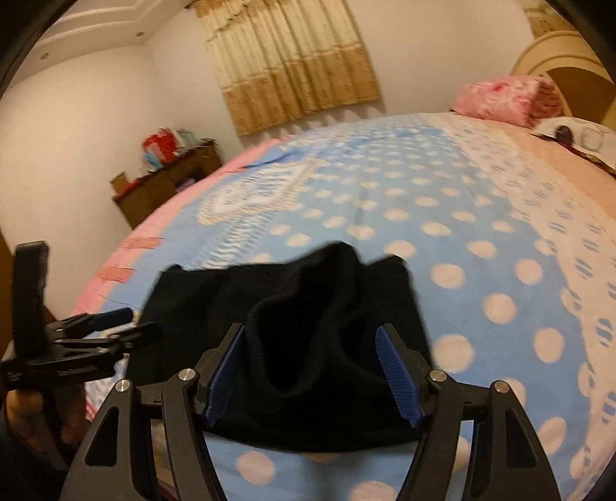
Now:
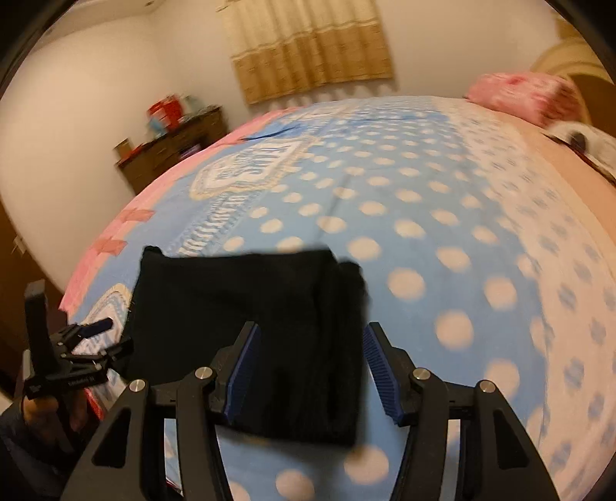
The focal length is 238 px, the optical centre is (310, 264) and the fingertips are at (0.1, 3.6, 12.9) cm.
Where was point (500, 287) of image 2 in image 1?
[527, 266]
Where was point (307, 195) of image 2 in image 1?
[327, 210]
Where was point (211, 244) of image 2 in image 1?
[234, 263]
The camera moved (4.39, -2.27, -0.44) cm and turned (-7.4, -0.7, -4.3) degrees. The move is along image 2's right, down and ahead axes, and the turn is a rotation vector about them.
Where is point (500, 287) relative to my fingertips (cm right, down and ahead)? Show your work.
In image 1: (527, 266)
Lens distortion: significant, but it mostly cancels in the depth
Without the rotation = (527, 266) rotated by (7.4, 0.7, 4.3) degrees = (533, 252)
Shift in y = 252 - 287 = -35 px
Pixels from centre = 252 - 264 = -12 px
Depth = (focal length × move down - pixels from centre × move ahead) / shift = (238 × (-2.27) - (-12) × (-0.44)) / (-35) = (-540.26 - 5.28) / (-35) = -545.54 / (-35) = 15.6 cm
Right of the camera ≈ 16.5 cm
Down from the camera ≈ 2.0 cm
From the fingertips = (right, down, depth) - fingertips = (16.5, 2.0, 15.6) - (0.1, 3.6, 12.9) = (16.4, -1.6, 2.7) cm
Between the fingers? no
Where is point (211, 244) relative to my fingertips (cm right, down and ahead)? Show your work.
In image 1: (234, 263)
Lens distortion: too large to triangulate
Estimated depth ≈ 32.6 cm
Right of the camera ≈ -14.5 cm
Down from the camera ≈ -3.0 cm
From the fingertips = (right, down, depth) - fingertips = (-14.5, -3.0, 32.6) - (0.1, 3.6, 12.9) = (-14.6, -6.6, 19.7) cm
Between the fingers? no
